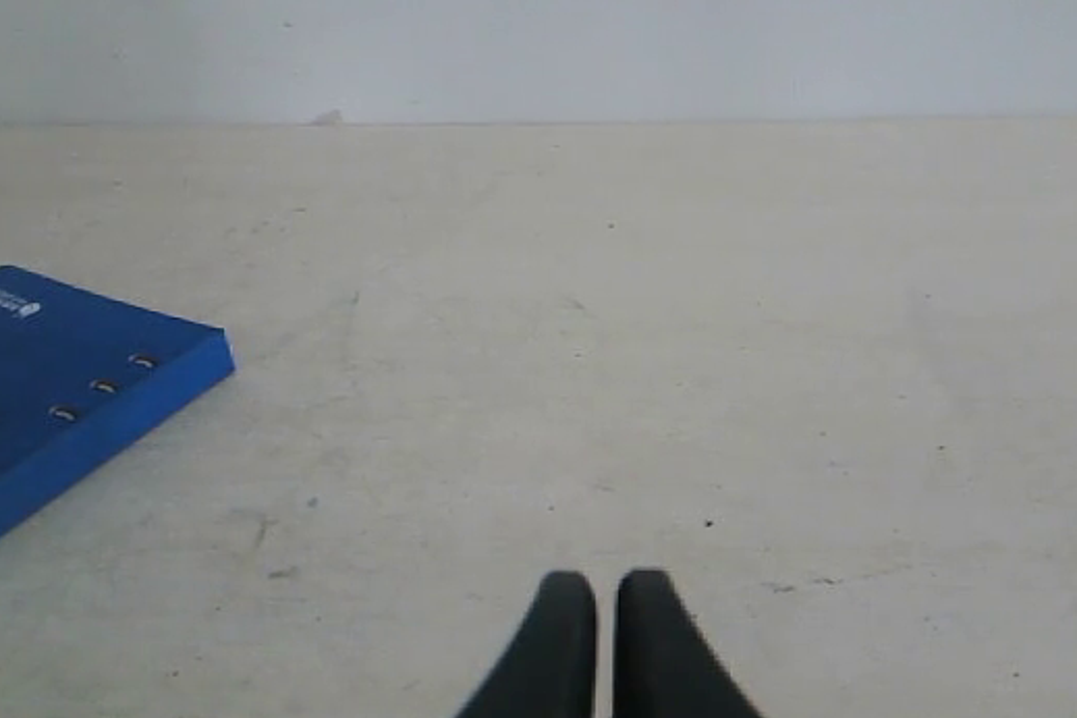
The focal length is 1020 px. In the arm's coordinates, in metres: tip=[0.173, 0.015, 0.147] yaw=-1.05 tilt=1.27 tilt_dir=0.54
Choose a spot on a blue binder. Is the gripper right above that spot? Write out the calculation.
Blue binder: at (59, 407)
Going straight down, the gripper lands: below the image
Error right in the image: about -0.217 m
Error up in the image: about 0.223 m
Image right, in the arm's axes = (cos(yaw), sin(yaw)) = (cos(-1.05), sin(-1.05)) = (0.498, -0.867)
Image up, in the arm's axes = (-sin(yaw), cos(yaw)) = (0.867, 0.498)
Move = error right * image right + error up * image up = -0.217 * (0.498, -0.867) + 0.223 * (0.867, 0.498) = (0.085, 0.299) m
Target = tip + move = (0.173, 0.015) + (0.085, 0.299) = (0.258, 0.314) m
Distance to move = sqrt(0.085^2 + 0.299^2) = 0.311 m
Lined up (within 0.02 m)? 0.311 >= 0.02, so no
